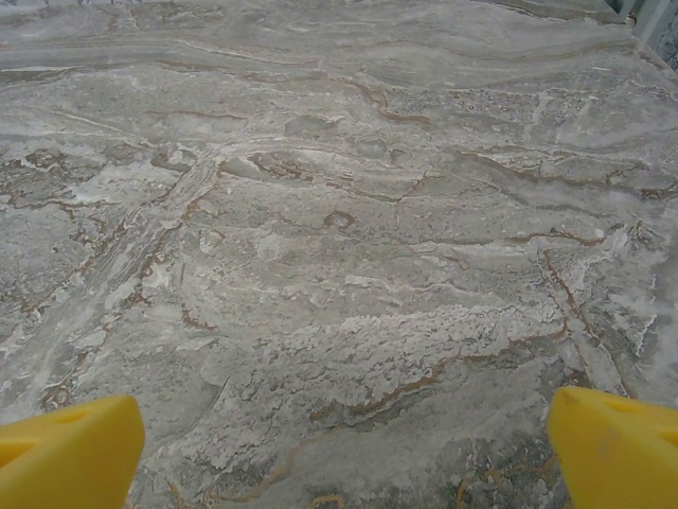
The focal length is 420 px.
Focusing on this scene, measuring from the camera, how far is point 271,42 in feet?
1.021

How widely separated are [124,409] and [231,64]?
0.268 metres

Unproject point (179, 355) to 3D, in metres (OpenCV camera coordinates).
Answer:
(-0.063, 0.040, 0.161)

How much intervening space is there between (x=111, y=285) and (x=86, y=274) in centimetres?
1.5

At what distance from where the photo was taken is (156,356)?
0.160 meters

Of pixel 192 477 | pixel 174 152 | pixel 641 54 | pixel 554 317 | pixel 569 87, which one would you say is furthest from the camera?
pixel 641 54

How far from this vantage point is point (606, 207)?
0.206m

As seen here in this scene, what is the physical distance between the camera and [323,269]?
0.185m

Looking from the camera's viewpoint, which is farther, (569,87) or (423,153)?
(569,87)

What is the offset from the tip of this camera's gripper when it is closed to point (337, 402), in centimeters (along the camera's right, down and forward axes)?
(-0.2, 1.8, 5.6)

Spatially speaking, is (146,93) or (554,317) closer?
(554,317)

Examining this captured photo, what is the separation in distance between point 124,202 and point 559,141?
24.2cm

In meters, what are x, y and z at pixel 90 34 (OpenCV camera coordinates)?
(-0.198, -0.174, 0.324)

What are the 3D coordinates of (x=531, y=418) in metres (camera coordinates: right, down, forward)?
(0.067, 0.058, 0.145)

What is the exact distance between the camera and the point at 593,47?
30.4 centimetres

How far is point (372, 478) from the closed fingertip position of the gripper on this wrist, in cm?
5.6

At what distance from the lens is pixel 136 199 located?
0.697 ft

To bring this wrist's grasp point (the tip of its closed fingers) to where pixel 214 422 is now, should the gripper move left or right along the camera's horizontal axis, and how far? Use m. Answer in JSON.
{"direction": "left", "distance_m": 0.046}

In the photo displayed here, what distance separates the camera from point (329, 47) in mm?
306

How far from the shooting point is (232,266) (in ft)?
0.610

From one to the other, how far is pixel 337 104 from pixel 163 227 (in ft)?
0.432

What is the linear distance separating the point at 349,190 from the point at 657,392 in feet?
0.504

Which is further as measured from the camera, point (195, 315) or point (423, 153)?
point (423, 153)

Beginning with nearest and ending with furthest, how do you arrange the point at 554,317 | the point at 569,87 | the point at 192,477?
the point at 192,477 → the point at 554,317 → the point at 569,87

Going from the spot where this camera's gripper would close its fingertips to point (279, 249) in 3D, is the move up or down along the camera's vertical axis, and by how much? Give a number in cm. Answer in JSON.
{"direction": "up", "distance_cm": 3.8}

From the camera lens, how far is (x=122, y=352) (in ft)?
0.531
